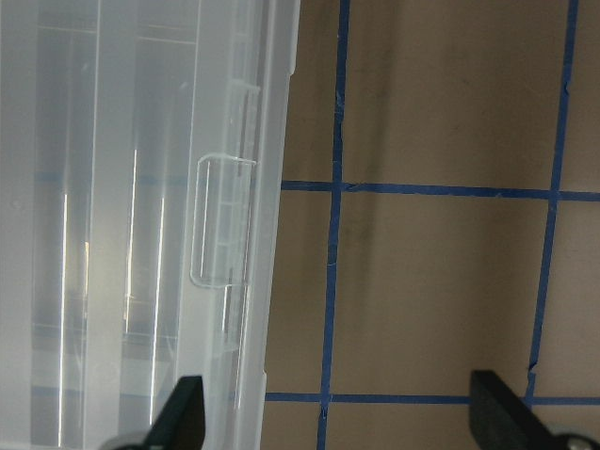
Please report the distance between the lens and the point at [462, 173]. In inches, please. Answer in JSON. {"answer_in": 18.3}
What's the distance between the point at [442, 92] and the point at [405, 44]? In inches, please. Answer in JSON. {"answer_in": 2.4}
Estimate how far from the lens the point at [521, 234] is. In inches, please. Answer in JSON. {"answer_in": 18.8}
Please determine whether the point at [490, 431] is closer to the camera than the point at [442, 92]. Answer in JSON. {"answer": true}
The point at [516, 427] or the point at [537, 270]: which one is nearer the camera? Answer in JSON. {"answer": "point at [516, 427]"}
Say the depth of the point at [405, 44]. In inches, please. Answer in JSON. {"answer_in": 17.5}
